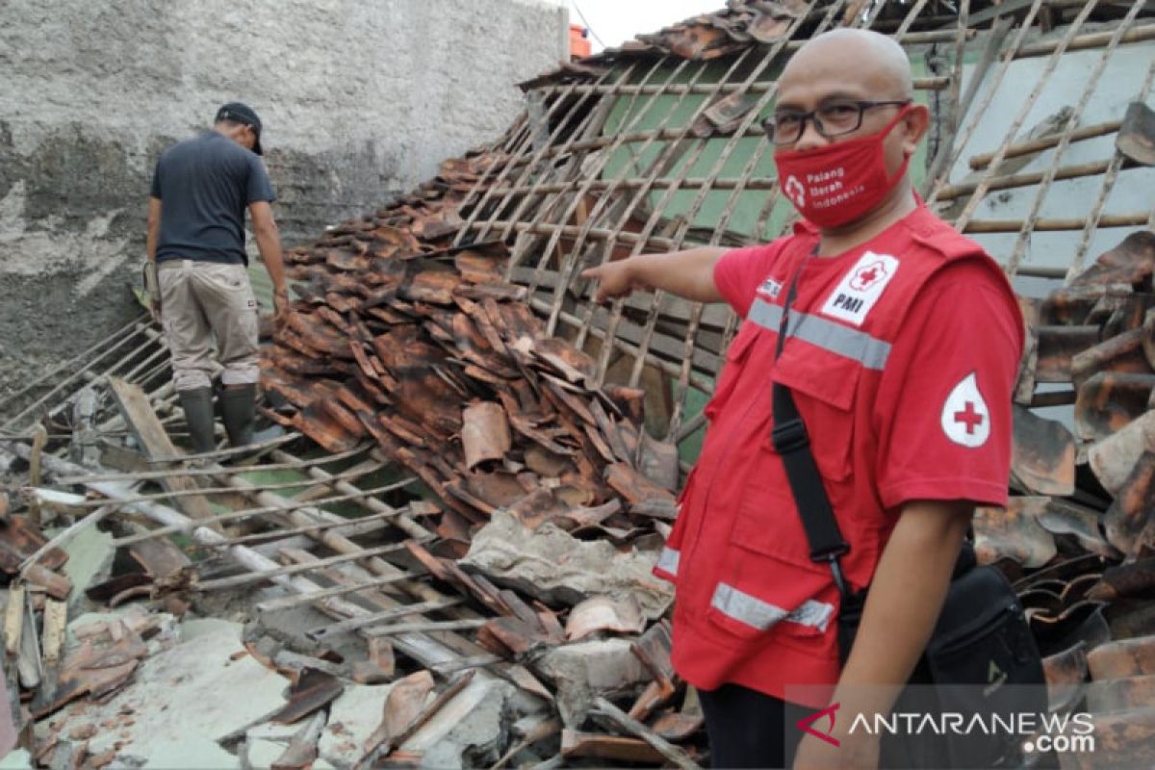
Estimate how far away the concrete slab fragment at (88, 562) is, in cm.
427.7
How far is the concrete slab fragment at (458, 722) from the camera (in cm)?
311.7
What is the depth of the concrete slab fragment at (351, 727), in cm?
321.7
